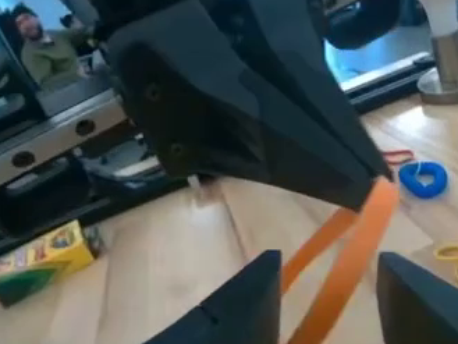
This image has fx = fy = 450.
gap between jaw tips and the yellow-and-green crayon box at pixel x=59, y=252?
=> The yellow-and-green crayon box is 447 millimeters away.
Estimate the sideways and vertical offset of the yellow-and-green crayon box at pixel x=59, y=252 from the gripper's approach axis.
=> It's 260 millimeters left and 170 millimeters down.
